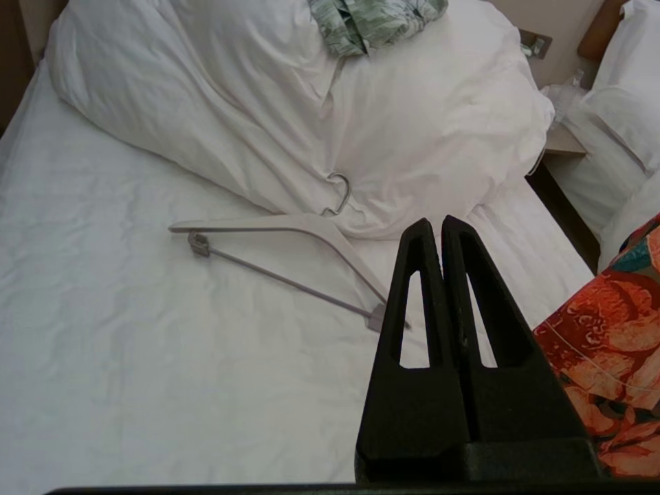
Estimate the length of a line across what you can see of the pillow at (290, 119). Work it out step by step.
Real span ≈ 104.8 cm
Opposite edges: (88, 119), (552, 119)
Apparent span = 552 − 88 = 464 px
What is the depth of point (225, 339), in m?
0.662
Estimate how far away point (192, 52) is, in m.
0.793
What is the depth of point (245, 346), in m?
0.665
